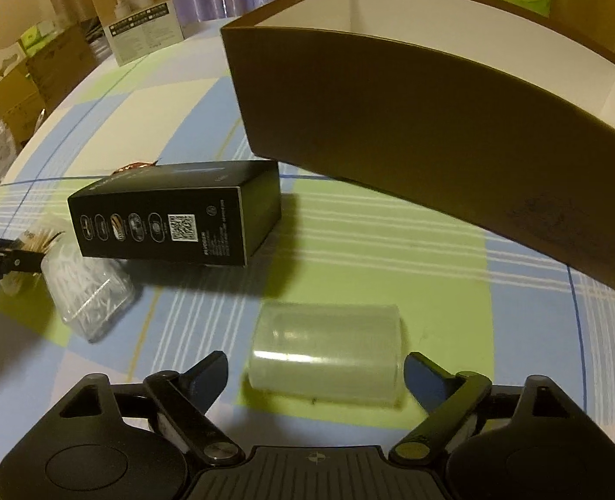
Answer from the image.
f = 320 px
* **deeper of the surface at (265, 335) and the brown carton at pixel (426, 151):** The brown carton at pixel (426, 151).
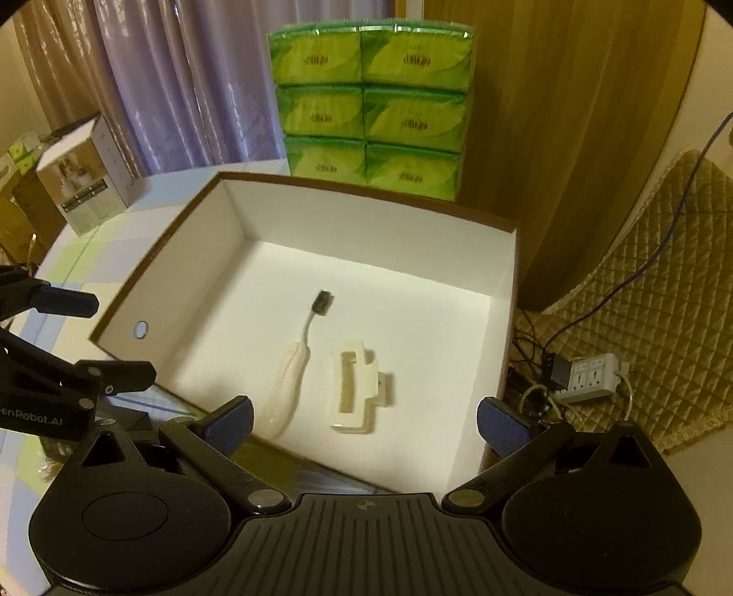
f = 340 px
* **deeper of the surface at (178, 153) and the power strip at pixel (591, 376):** The surface at (178, 153).
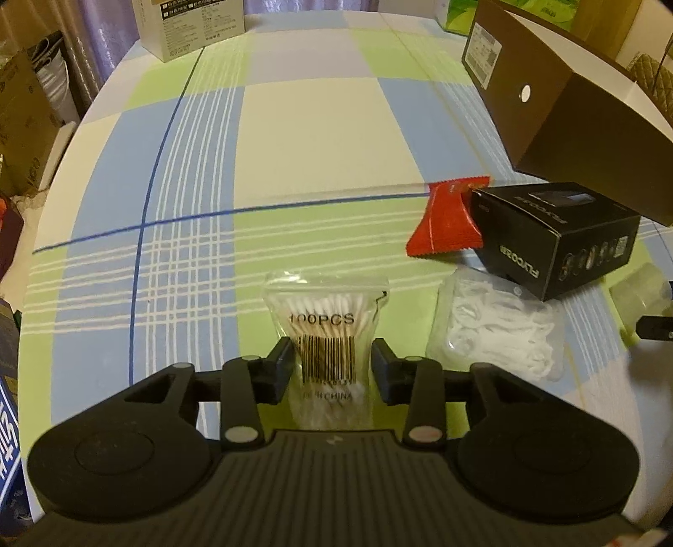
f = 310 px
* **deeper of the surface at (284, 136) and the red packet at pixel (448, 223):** The surface at (284, 136).
